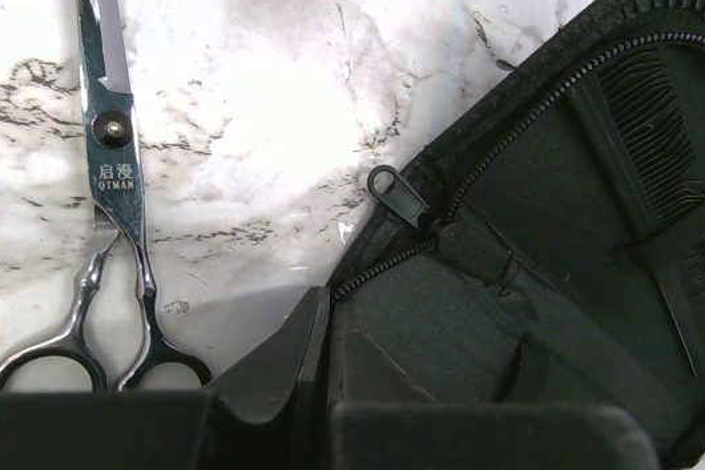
Tell me whether the plain scissors at pixel (115, 172) is left or right of the end effector.
Options: right | left
-> left
Measured only along the gripper's pointing direction, how far away from the fingertips is the plain scissors at pixel (115, 172) in cm?
-> 0.7 centimeters
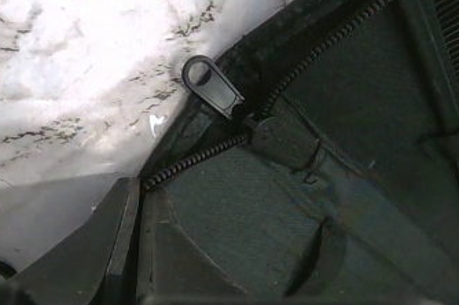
Tell me whether the case at pixel (362, 182) is left or right of the end effector.
Options: right | left
-> right
Measured only along the gripper's pointing direction, how far away from the fingertips is the black comb at pixel (456, 41)?
Options: 7.5 centimeters | 2.3 centimeters | 13.5 centimeters | 4.1 centimeters
-> 4.1 centimeters
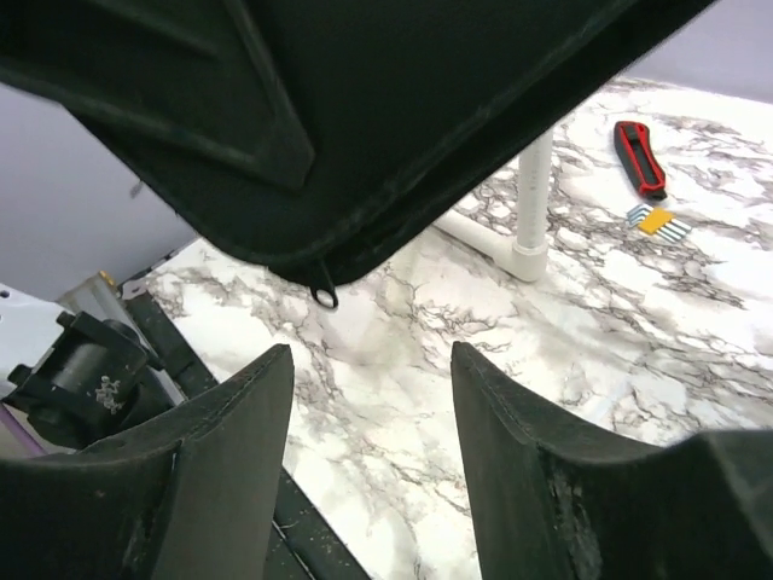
Tell me whether the white pipe post at pixel (533, 206) is left or right of the end effector.
Options: left | right
-> right
Measured only along the gripper's pointing direction, how far away from the fingertips is the case at pixel (362, 109)?
Options: 1.0 centimeters | 3.6 centimeters | 1.5 centimeters | 2.4 centimeters
-> 3.6 centimeters
